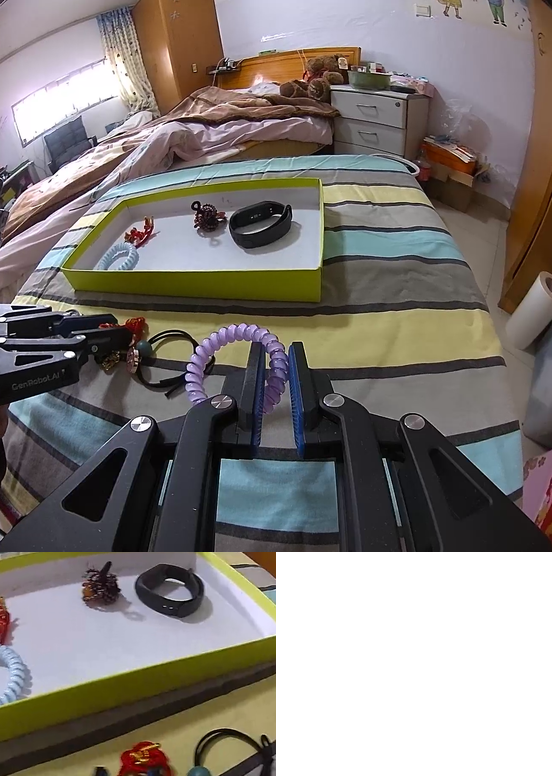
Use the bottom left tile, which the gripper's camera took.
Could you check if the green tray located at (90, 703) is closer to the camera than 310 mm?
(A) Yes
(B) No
(A)
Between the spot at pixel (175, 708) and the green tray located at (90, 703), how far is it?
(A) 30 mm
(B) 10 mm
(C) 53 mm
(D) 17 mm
(C)
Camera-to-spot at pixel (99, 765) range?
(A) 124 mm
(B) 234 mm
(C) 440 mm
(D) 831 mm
(A)
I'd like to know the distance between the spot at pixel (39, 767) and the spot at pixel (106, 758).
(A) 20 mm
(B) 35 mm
(B)
